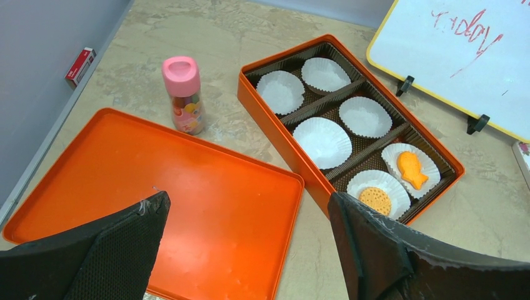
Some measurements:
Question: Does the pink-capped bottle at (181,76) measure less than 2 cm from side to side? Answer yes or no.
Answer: no

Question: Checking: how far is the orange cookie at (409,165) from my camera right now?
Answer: ~42.1 cm

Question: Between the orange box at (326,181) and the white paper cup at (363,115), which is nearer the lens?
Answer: the orange box

